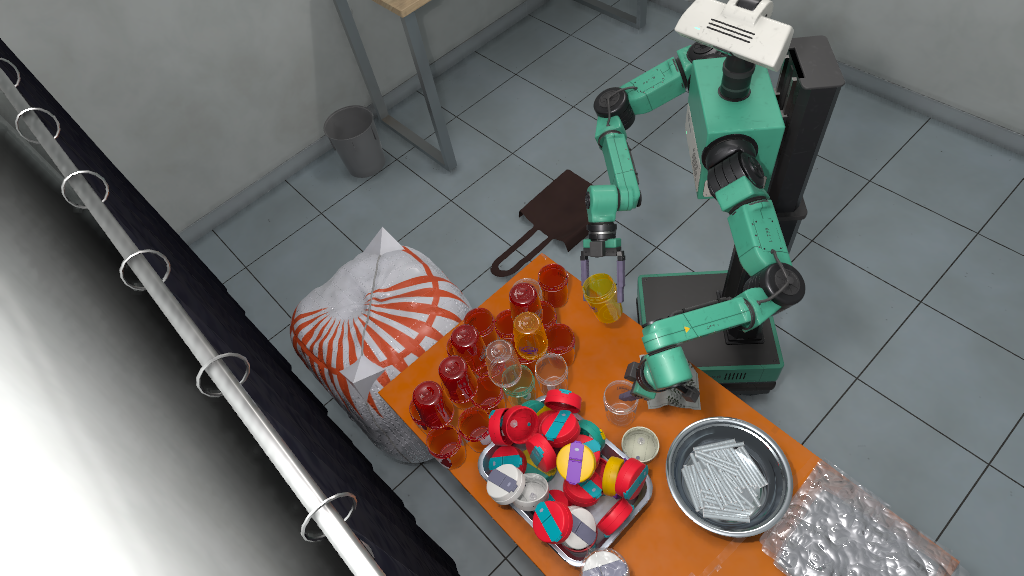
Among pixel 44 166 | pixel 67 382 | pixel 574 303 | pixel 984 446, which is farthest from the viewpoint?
pixel 44 166

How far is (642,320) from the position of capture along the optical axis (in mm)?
2201

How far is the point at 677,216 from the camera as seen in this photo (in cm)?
274.4

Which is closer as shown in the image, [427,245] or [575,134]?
[427,245]

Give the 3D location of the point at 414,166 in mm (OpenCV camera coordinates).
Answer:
(-482, -601, 3139)

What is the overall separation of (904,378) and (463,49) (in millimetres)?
2678

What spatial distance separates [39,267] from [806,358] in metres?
2.252

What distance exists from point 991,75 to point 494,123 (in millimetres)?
2143

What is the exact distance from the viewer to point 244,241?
300.3 centimetres

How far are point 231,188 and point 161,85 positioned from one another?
1.938ft

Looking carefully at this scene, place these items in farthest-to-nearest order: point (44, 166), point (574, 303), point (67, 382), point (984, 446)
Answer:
point (44, 166), point (984, 446), point (574, 303), point (67, 382)

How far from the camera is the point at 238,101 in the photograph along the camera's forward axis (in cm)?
281.4

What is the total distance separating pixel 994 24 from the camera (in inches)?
96.72

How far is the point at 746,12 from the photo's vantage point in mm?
1206

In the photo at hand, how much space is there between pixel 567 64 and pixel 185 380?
262.3 centimetres

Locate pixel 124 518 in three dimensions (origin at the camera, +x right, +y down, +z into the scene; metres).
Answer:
(-0.393, 0.234, 0.644)

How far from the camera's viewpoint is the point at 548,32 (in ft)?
11.871

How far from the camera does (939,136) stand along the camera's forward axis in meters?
2.803

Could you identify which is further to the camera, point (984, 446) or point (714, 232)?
point (714, 232)

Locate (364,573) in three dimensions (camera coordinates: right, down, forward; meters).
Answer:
(-0.111, 0.215, 0.477)

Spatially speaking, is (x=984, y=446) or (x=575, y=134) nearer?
(x=984, y=446)

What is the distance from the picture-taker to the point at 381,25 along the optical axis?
3103 mm

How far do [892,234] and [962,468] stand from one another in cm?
95.4
